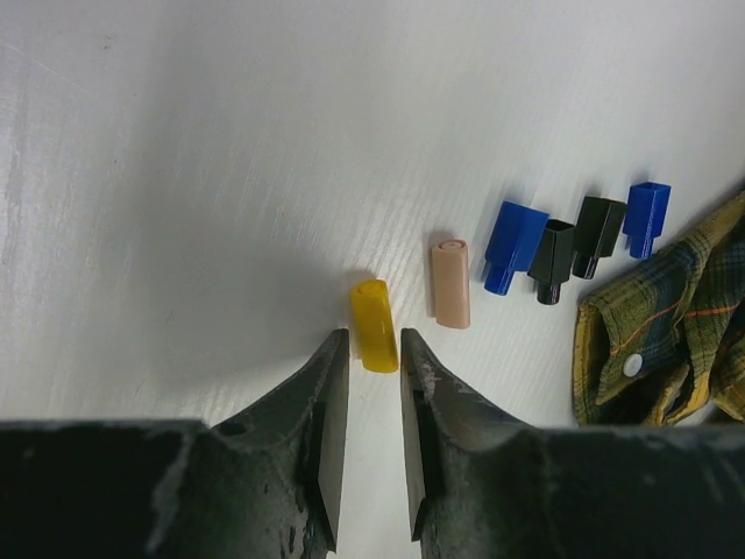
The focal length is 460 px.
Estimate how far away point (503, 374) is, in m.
0.199
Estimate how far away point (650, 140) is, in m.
0.193
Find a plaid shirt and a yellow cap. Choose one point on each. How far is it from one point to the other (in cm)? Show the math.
Plaid shirt: pixel (673, 311), depth ≈ 22.6 cm
Yellow cap: pixel (368, 297), depth ≈ 14.2 cm
Offset in the image plane ≈ 15.1 cm
Depth offset = 22.6 − 14.2 = 8.4 cm
Total distance = √(offset in the image plane² + depth offset²) = √(15.1² + 8.4²) = 17.3 cm
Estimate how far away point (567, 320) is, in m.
0.209
